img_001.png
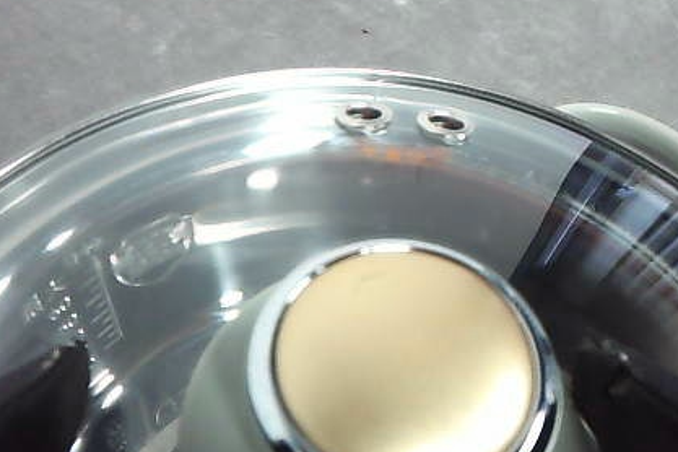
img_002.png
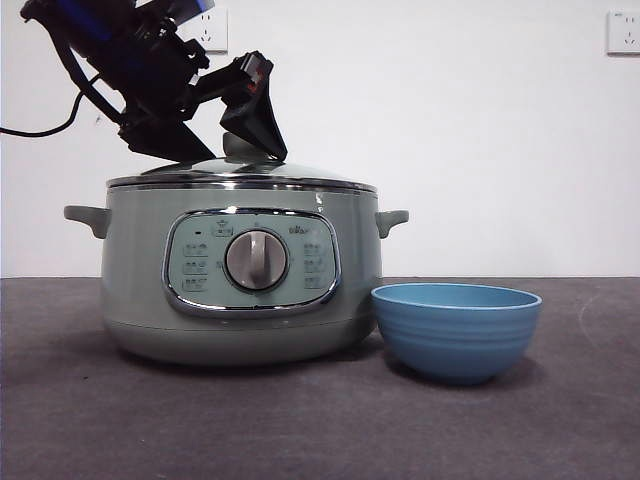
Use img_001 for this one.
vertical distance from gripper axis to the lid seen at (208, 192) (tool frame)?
Up: 0.6 centimetres.

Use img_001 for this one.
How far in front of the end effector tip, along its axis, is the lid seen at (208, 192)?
7.4 centimetres.

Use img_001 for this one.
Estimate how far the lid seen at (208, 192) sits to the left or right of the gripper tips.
Left: 3.4 centimetres.

